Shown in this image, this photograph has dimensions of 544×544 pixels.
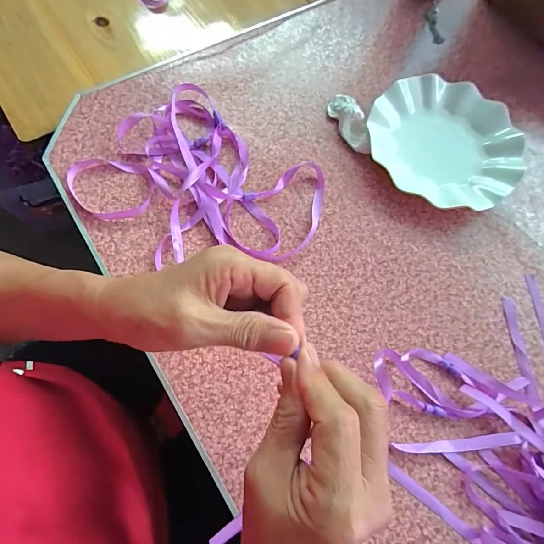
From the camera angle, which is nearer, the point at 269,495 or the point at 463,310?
the point at 269,495

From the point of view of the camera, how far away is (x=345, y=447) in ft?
0.525

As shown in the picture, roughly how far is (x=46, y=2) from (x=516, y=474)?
826mm

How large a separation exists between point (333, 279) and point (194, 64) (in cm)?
33.2

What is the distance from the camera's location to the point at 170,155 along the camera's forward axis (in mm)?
403

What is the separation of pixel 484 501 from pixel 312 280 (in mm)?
246

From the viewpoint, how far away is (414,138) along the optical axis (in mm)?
422

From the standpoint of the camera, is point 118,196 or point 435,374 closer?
point 435,374

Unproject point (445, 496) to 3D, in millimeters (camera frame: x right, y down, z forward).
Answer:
(152, 196, 302)

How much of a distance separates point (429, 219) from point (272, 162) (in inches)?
7.58

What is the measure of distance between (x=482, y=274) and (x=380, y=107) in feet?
0.742

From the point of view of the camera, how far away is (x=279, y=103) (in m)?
0.437

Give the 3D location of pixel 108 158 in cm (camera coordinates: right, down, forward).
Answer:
(-18.7, -13.0, 39.6)

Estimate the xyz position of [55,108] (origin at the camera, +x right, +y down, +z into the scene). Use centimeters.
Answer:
(-27.7, -20.9, 44.1)

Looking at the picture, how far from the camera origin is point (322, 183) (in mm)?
401

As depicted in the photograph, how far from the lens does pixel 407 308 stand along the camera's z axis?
14.09 inches

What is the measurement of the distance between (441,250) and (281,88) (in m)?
0.283

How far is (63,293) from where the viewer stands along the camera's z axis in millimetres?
230

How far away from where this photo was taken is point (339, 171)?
41.0cm

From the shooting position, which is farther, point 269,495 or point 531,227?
point 531,227

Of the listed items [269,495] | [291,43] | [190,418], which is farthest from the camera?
[291,43]

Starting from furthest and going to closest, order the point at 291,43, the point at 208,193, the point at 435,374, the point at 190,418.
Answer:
the point at 291,43 → the point at 208,193 → the point at 435,374 → the point at 190,418

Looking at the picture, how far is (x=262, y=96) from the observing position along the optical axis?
1.439 feet
